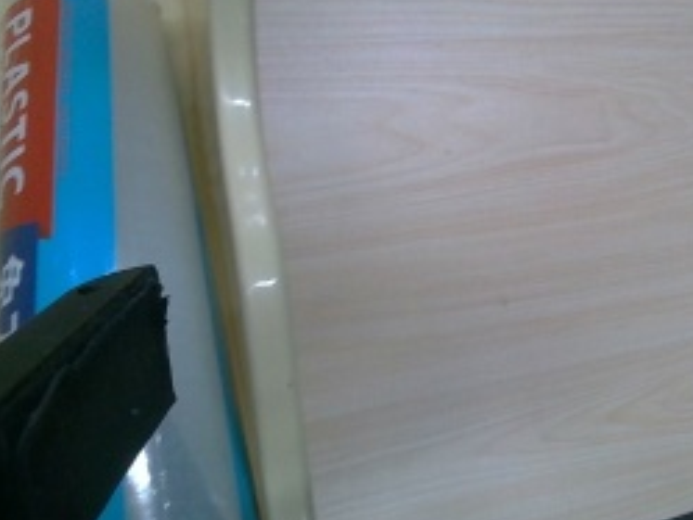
How far is the roll located at (84, 126) to the point at (672, 513) in inches? No need to be exact. Answer NOT_FOUND if you can't see it. They're about 15 inches apart.
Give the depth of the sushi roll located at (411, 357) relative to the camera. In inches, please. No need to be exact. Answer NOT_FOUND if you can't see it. NOT_FOUND
